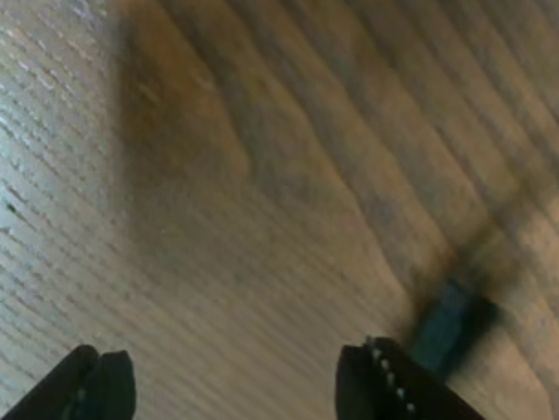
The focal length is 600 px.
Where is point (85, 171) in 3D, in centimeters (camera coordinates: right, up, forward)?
(-4.5, 0.9, 13.5)

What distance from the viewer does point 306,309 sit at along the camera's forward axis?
0.17m

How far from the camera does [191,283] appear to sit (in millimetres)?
153

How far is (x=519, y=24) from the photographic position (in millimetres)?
157

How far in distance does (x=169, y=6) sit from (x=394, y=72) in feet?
0.19

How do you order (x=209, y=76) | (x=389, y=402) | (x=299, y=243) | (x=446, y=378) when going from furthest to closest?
1. (x=446, y=378)
2. (x=299, y=243)
3. (x=209, y=76)
4. (x=389, y=402)

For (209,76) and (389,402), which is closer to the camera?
(389,402)

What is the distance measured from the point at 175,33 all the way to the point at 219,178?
36mm

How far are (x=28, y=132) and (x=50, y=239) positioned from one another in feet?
0.09

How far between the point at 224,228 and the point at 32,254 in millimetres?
47

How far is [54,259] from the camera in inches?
5.49

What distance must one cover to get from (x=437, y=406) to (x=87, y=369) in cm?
4.6

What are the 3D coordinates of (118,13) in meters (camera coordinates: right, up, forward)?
(-0.036, 0.043, 0.126)

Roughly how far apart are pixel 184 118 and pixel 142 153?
0.042 ft

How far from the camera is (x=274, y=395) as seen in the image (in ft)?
0.56

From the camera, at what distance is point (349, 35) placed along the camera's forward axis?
14.4cm

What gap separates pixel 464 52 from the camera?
0.15 meters

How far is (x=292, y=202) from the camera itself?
0.504 ft

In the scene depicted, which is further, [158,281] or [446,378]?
[446,378]

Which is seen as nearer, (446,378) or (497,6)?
(497,6)

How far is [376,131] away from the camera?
0.15 m

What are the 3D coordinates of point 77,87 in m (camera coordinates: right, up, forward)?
(-0.045, 0.027, 0.128)

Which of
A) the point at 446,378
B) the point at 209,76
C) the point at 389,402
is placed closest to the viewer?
the point at 389,402
